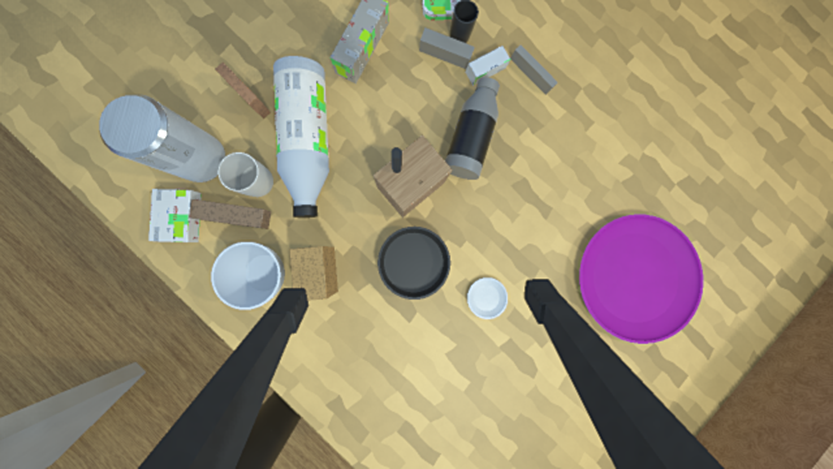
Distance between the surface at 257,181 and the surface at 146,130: 112 millimeters
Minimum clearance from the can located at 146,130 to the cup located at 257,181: 23 millimeters
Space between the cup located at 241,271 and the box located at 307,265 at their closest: 17 millimeters
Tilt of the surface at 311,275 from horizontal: 0 degrees
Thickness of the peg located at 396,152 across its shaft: 11 millimeters
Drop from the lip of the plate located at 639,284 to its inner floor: 12 millimeters
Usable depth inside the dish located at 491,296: 6 millimeters
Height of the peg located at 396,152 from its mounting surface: 61 millimeters
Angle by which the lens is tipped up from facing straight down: 4 degrees
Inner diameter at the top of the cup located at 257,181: 44 millimeters
